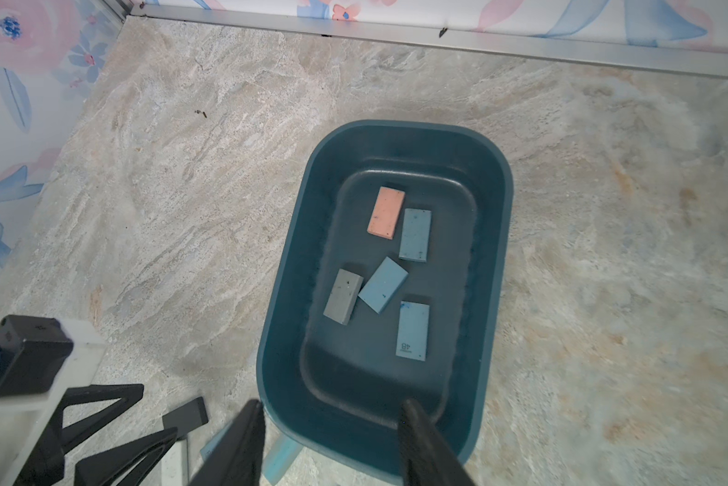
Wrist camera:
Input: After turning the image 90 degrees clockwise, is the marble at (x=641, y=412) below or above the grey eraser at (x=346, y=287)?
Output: below
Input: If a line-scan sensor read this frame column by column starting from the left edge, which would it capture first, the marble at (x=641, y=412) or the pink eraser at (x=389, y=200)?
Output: the pink eraser
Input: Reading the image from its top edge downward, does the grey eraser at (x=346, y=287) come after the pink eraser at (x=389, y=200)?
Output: yes
